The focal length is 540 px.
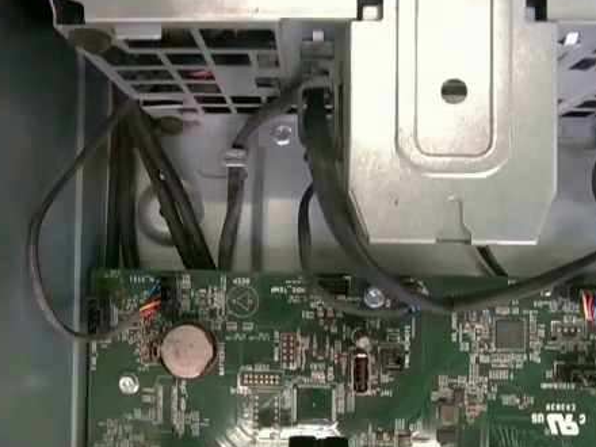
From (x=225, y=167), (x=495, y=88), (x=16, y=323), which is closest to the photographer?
(x=495, y=88)

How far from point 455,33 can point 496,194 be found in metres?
0.039

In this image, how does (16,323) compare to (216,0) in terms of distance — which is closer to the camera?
(216,0)

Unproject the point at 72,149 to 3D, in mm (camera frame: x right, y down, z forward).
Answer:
(-83, -27, 198)

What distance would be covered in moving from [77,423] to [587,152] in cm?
22.9

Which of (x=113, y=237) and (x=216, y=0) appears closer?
(x=216, y=0)

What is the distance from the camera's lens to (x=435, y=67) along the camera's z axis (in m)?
0.127

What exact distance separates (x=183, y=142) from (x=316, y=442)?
13.7 centimetres

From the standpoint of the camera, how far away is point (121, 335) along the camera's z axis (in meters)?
0.206

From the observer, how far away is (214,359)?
0.667ft

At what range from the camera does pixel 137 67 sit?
16.5 cm

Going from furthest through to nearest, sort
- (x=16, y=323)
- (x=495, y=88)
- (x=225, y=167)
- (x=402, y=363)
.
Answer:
(x=225, y=167) > (x=402, y=363) > (x=16, y=323) > (x=495, y=88)

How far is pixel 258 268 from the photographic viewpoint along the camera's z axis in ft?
0.724

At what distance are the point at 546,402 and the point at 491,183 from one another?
119 millimetres

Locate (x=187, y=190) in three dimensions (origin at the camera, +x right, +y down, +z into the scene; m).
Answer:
(-0.046, -0.014, 0.226)

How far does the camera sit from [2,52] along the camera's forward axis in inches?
6.01

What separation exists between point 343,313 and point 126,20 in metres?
0.126

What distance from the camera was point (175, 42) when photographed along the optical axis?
147 mm

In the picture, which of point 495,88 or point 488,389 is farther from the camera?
point 488,389

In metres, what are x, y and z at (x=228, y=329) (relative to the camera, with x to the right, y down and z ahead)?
(-0.027, 0.041, 0.205)

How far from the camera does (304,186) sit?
0.222 metres

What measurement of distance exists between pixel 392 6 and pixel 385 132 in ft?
0.098

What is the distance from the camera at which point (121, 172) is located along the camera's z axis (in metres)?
0.223
